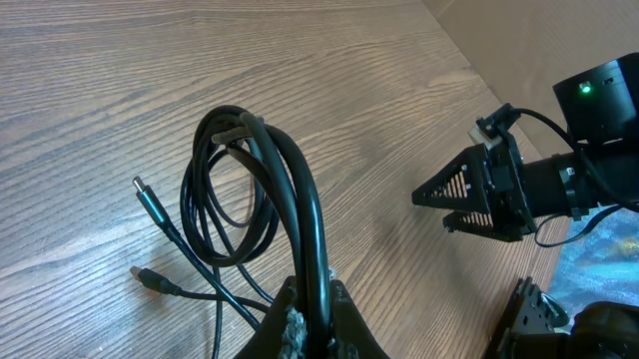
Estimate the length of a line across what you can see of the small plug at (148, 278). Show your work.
Physical span ≈ 4.3 cm
Edges: (130, 269), (177, 293)
Span in the image = √((177 - 130)² + (293 - 269)²) = 53 px
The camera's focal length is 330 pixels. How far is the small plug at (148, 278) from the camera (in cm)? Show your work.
Depth = focal length × physical span / span in the image = 330 × 4.3 / 53 = 26.8 cm
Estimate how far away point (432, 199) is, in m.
0.341
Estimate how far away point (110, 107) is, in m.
0.316
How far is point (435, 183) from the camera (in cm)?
34.2
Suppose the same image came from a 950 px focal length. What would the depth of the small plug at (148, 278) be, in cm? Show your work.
Depth = focal length × physical span / span in the image = 950 × 4.3 / 53 = 77.1 cm
